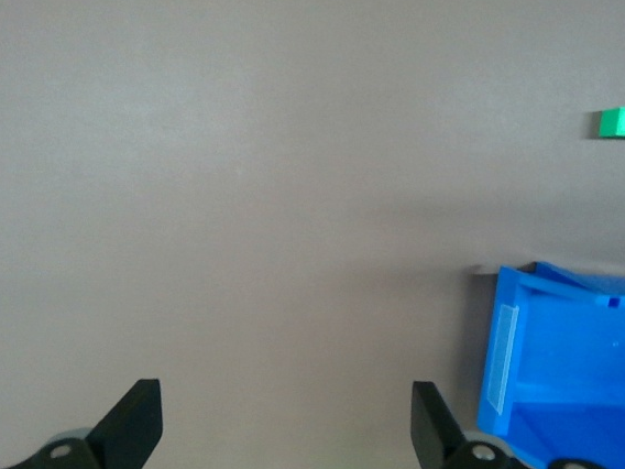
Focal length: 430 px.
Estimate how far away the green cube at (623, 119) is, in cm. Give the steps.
True span ≈ 3.7 cm
Endpoints: (623, 107), (623, 137)
Apparent span = 137 - 107 = 30 px
Distance = focal length * true span / apparent span = 430 * 3.7 / 30 = 53.0 cm
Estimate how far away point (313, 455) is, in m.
0.66
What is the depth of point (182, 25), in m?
0.54
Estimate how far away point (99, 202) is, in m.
0.58
